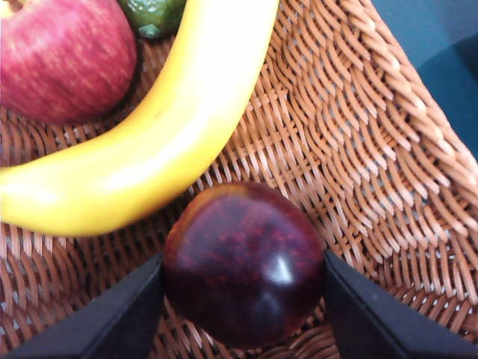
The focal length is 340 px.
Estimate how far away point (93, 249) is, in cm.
16.6
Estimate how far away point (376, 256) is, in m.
0.167
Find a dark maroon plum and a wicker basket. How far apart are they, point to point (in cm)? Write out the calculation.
Dark maroon plum: pixel (243, 265), depth ~ 10.4 cm
Wicker basket: pixel (342, 130), depth ~ 16.6 cm
Offset across the image ~ 7.0 cm
Depth offset = 16.6 - 10.4 = 6.2 cm
Total distance = sqrt(offset across the image**2 + depth offset**2) = sqrt(7.0**2 + 6.2**2) = 9.4 cm
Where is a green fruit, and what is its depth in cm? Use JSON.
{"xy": [154, 19], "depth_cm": 16.8}
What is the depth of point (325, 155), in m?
0.178
